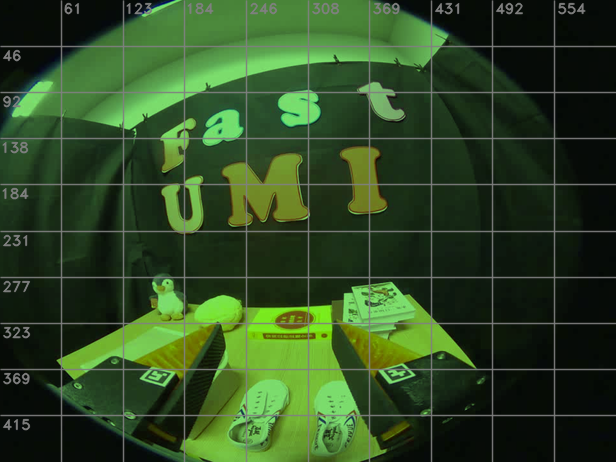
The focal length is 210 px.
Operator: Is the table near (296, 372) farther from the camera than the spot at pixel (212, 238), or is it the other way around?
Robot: The spot at pixel (212, 238), by depth.
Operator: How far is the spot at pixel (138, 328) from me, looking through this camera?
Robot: I'd estimate 514 mm.
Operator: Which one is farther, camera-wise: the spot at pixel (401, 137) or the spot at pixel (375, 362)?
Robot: The spot at pixel (401, 137) is deeper.
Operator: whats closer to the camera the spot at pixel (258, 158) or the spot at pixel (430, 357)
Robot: The spot at pixel (430, 357), it seems.
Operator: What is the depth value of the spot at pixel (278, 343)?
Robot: That's 519 mm.
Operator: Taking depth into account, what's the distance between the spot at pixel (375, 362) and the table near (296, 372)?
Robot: The distance is about 422 mm.
